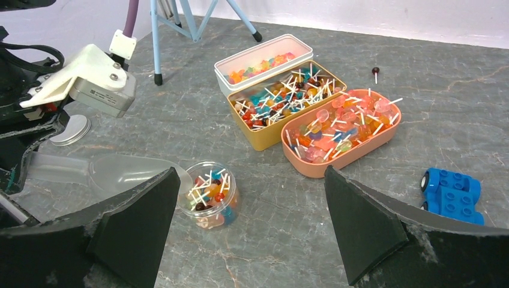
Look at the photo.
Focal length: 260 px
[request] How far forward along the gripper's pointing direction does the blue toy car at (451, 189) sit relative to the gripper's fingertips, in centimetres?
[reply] 8
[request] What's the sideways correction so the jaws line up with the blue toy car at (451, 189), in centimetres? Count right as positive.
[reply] +25
